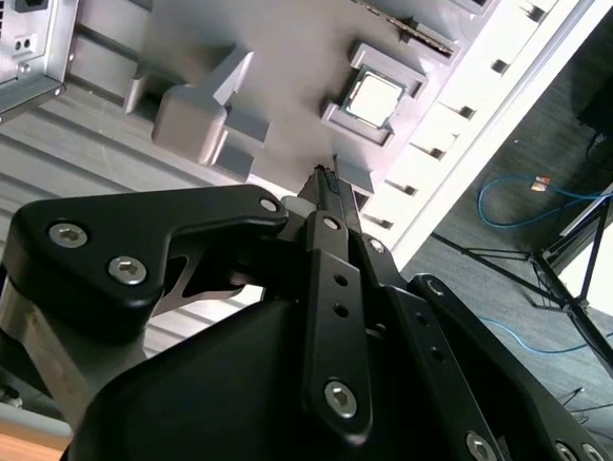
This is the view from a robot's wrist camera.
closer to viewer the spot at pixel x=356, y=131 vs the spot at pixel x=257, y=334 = spot at pixel x=257, y=334
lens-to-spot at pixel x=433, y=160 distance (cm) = 36
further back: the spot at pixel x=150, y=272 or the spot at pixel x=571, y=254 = spot at pixel x=571, y=254
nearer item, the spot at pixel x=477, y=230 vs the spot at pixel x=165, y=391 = spot at pixel x=165, y=391
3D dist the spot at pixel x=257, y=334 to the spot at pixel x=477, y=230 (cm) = 146
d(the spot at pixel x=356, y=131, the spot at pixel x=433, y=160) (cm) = 8
